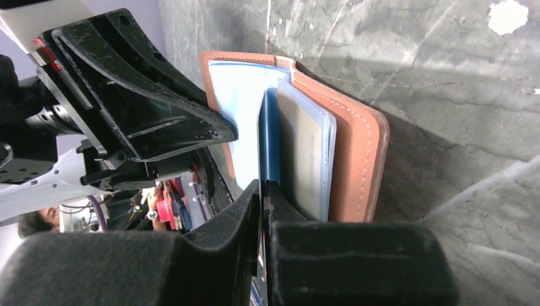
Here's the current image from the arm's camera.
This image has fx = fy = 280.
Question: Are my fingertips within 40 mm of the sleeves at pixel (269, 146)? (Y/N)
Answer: Y

